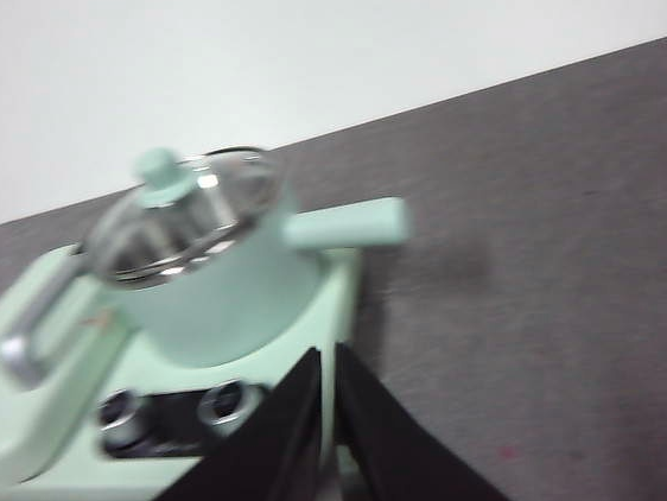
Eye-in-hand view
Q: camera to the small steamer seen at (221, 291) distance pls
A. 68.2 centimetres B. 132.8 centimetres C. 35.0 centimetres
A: C
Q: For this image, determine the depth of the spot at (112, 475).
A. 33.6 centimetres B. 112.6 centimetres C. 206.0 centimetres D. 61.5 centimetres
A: A
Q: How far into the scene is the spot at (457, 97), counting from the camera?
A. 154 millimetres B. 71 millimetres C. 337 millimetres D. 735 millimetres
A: D
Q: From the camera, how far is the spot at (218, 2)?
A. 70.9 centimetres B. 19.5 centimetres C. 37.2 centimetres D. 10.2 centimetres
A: A
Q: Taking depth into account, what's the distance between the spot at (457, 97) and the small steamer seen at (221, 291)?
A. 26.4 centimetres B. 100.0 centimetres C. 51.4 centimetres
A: C
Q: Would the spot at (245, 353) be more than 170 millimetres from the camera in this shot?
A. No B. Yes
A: B
